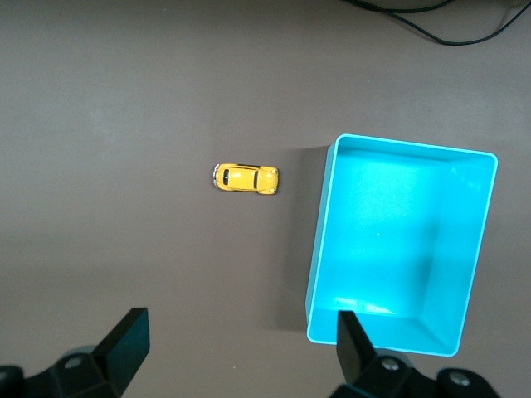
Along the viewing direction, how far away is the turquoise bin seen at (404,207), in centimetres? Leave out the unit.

57.5

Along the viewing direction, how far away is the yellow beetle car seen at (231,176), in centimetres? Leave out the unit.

53.5

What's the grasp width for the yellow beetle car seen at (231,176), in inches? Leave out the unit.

1.7

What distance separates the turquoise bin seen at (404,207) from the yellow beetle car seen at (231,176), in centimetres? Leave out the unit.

31.4

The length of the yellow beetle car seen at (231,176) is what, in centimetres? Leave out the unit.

11.0

